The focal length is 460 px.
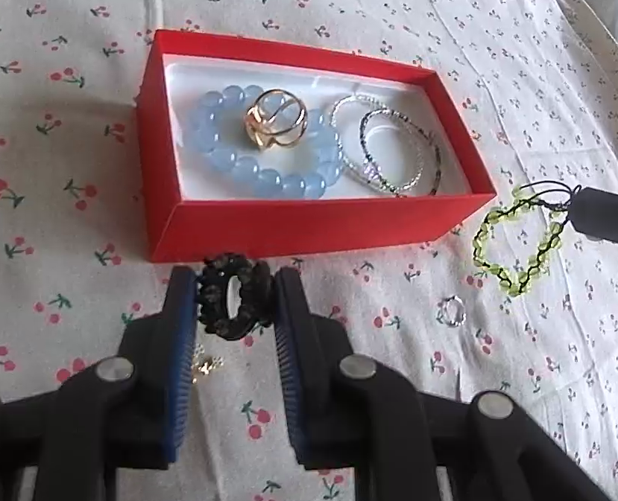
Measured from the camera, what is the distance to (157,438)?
0.07 meters

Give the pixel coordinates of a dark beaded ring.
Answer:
(226,300)

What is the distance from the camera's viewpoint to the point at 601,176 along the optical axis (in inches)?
17.14

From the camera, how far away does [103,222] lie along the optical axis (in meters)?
0.19

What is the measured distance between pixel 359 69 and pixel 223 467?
0.21 metres

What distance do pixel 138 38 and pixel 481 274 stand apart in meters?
0.26

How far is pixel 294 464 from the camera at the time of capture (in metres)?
0.19

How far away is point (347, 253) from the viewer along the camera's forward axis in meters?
0.25

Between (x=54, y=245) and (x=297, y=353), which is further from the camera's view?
(x=54, y=245)

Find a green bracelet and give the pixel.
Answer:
[521, 246]

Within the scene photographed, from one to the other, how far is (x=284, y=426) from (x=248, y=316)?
0.10 m

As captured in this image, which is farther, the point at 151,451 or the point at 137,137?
the point at 137,137

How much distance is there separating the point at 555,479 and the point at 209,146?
6.81 inches

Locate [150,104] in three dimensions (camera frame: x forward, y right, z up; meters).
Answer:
(0.191, -0.071, 0.065)

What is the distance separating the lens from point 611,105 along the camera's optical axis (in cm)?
50.9

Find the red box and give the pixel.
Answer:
(310, 223)

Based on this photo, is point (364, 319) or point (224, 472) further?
point (364, 319)

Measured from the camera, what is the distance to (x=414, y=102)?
26.9 centimetres

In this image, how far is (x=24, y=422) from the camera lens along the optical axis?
0.219 feet

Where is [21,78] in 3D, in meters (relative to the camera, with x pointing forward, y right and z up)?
(0.188, -0.145, 0.084)
